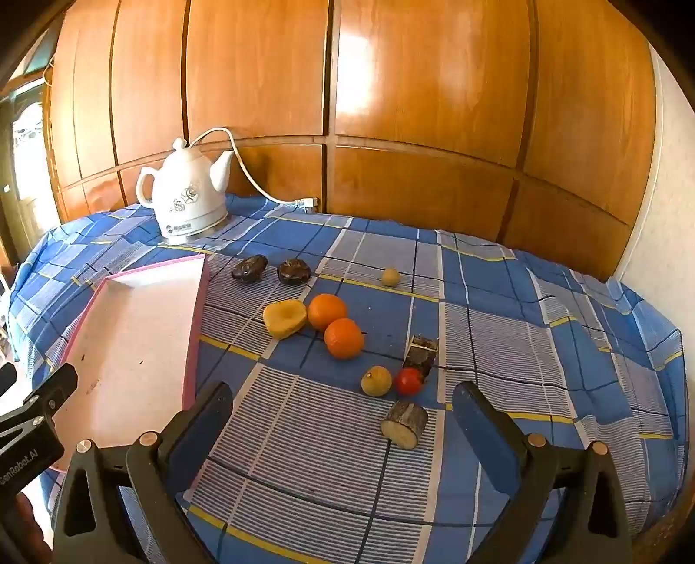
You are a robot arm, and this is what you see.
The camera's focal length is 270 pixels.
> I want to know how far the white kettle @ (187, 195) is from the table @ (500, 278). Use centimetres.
54.3 centimetres or so.
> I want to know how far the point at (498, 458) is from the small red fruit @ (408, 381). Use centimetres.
15.2 centimetres or so.
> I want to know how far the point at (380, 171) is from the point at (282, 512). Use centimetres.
53.2 centimetres or so.
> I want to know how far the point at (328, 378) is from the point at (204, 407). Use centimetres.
16.4 centimetres or so.
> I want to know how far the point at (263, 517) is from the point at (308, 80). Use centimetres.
62.1 centimetres or so.
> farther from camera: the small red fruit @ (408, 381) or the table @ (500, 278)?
The table is the farther one.
